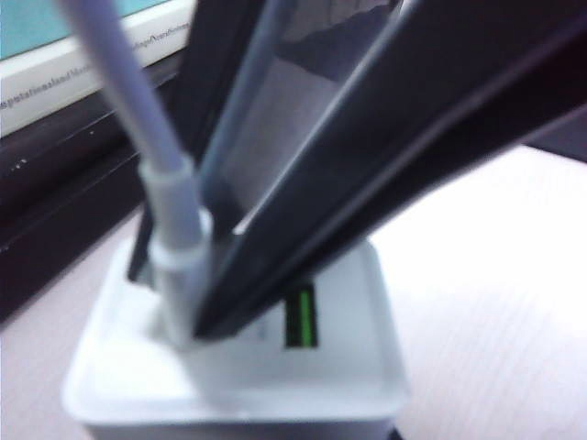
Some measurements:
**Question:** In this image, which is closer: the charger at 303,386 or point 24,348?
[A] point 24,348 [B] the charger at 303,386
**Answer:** [B] the charger at 303,386

